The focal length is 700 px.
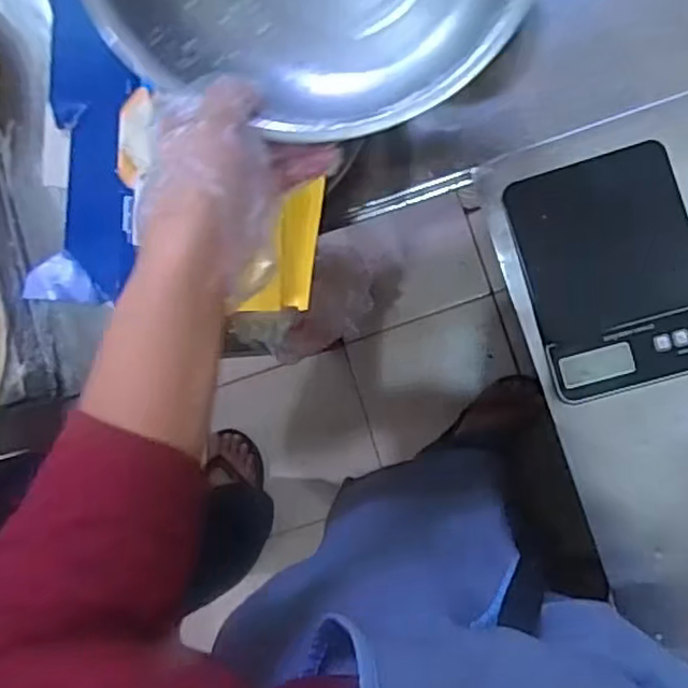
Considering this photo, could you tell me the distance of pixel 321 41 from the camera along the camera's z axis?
45.0 cm

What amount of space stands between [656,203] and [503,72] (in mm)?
184

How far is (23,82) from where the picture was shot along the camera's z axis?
0.641 metres

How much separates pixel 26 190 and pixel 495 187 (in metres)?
0.409

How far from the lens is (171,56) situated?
16.62 inches

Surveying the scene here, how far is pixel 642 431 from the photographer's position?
51.3 centimetres

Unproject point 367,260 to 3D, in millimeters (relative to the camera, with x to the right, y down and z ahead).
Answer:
(54, -155, 1270)

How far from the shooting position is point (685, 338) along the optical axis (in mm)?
495

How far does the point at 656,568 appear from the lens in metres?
0.513

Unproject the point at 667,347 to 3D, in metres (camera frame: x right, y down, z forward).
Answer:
(0.249, 0.002, 0.500)

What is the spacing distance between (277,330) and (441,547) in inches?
14.20

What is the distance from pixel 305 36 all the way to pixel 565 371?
0.304 meters

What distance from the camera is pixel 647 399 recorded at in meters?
0.509

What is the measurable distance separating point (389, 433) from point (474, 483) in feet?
2.028

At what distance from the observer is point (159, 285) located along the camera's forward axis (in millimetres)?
363

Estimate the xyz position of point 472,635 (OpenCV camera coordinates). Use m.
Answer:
(0.064, 0.138, 0.335)

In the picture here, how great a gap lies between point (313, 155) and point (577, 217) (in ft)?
0.701

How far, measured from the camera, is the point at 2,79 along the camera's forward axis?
631 mm
